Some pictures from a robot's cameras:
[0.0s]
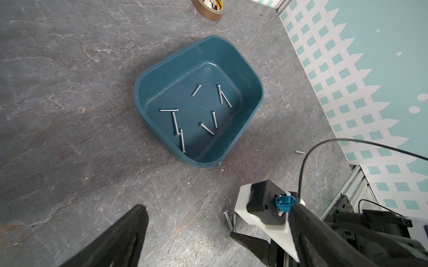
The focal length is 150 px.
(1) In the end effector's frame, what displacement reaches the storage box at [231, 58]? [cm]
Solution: right by 3.6, up by 7.1, forward by 30.6
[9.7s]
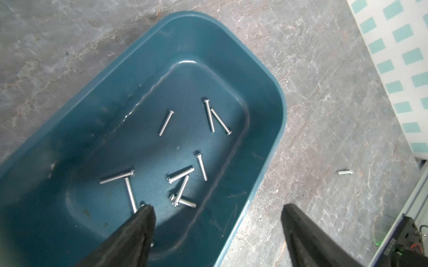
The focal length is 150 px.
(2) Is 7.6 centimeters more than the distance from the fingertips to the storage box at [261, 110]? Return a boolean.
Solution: False
